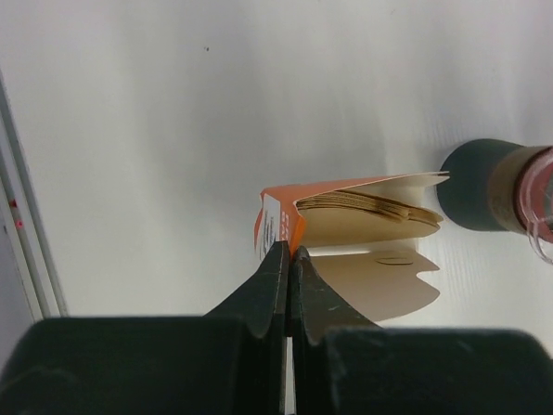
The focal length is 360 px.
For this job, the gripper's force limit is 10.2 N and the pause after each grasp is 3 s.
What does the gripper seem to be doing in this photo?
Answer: It seems to be gripping or reaching for an open orange and white box with tan paper pieces inside.
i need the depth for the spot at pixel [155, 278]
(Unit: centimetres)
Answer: 36.0
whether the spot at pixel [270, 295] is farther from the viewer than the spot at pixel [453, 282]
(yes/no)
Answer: no
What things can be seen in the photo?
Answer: Dark gripper fingers, an open box with tan papers, a dark green and brown cylinder with a pinkish clear part, and a pale surface
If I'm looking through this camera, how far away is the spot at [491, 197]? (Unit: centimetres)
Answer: 27.8
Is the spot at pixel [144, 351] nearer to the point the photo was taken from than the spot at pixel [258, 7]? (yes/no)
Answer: yes
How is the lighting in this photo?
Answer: The lighting is soft and rather dim, with faint shadows on the pale surface.
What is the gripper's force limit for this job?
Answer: 10.2 N
